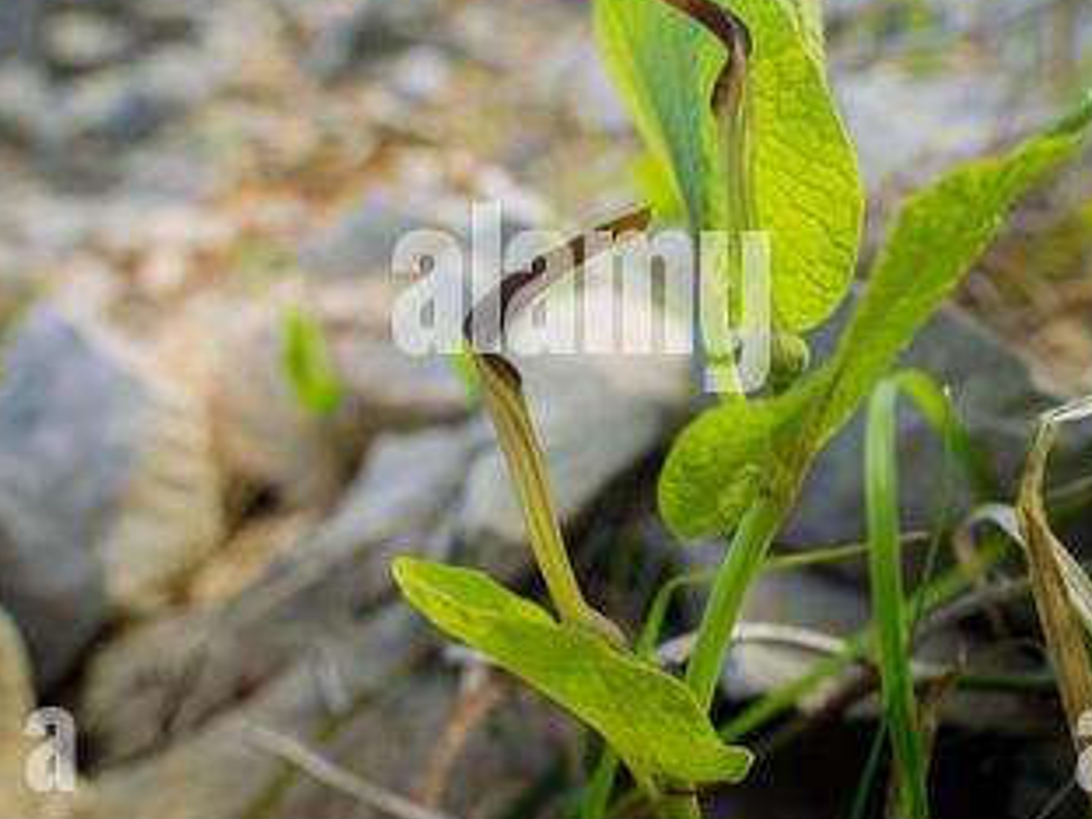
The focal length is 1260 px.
distance from the small stone at [85, 484] to the thin branch at [348, 782] ... 25.1 centimetres
the heart-shaped green leaf at [775, 89] distance from the glossy green leaf at [866, 341] ... 4.1 centimetres
the green plant at [754, 442] depth estimate ... 18.3 centimetres
depth of the heart-shaped green leaf at [775, 89] ... 18.9 centimetres
range to the glossy green leaf at [866, 341] ... 17.8 centimetres
depth diff the small stone at [85, 484] - the surface at [943, 250] ... 33.2 centimetres
